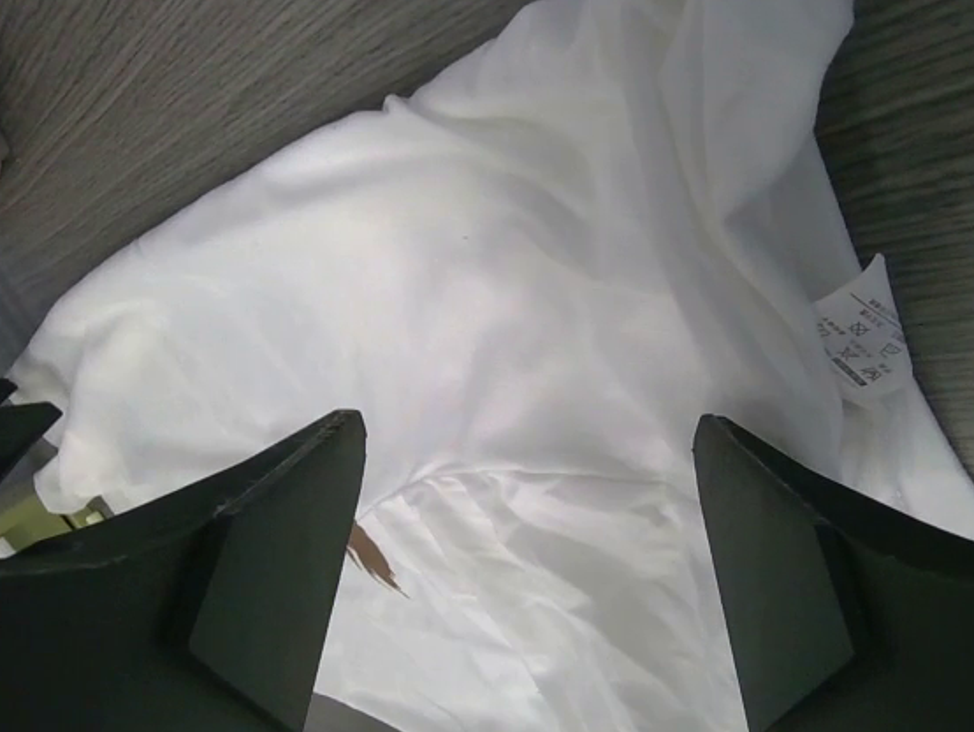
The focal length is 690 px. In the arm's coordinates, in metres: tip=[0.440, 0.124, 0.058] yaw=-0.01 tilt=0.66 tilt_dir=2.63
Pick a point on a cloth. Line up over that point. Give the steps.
Cloth: at (542, 263)
Going straight down, the gripper lands at: (601, 356)
Error right in the image ~ -0.019 m
Error up in the image ~ 0.020 m
Image right, in the arm's axes = (cos(yaw), sin(yaw)) = (cos(-0.01), sin(-0.01)) = (1.000, -0.010)
Image up, in the arm's axes = (-sin(yaw), cos(yaw)) = (0.010, 1.000)
Move = error right * image right + error up * image up = -0.019 * (1.000, -0.010) + 0.020 * (0.010, 1.000) = (-0.019, 0.020) m
Goal = tip + move = (0.440, 0.124) + (-0.019, 0.020) = (0.421, 0.144) m
Distance to move = sqrt((-0.019)**2 + 0.020**2) = 0.028 m
Lined up before the move (within 0.02 m)? 0.028 >= 0.02, so no
